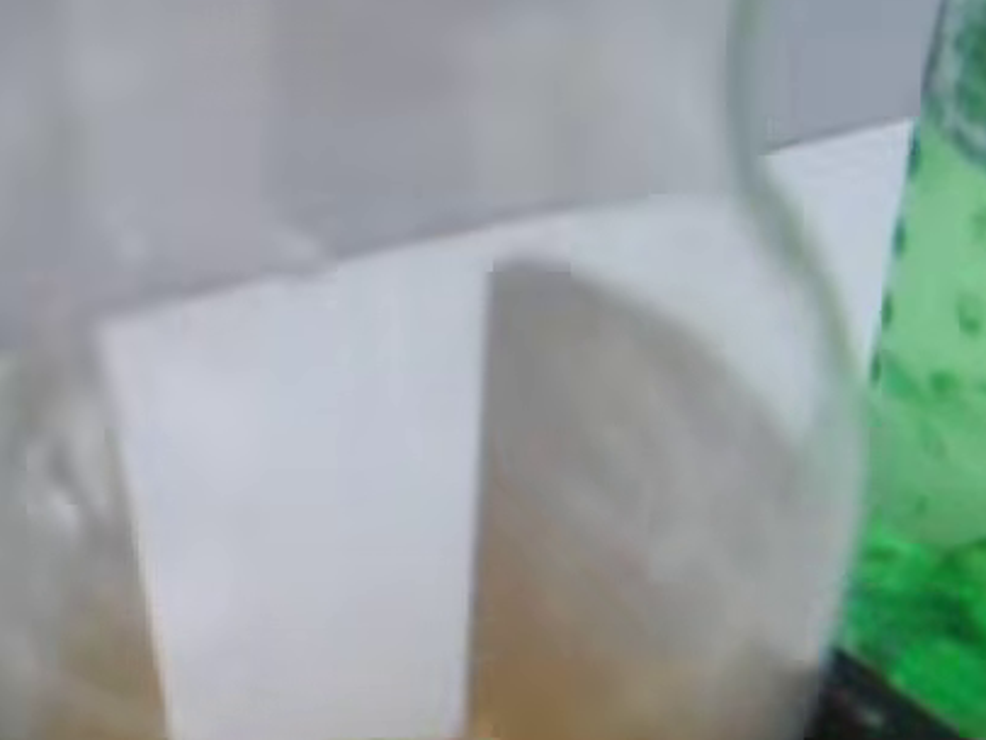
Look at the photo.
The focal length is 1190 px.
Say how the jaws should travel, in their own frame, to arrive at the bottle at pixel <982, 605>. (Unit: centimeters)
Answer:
right: 9.5 / down: 2.7 / forward: 5.9
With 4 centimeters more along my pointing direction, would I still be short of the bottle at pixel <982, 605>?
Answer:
yes
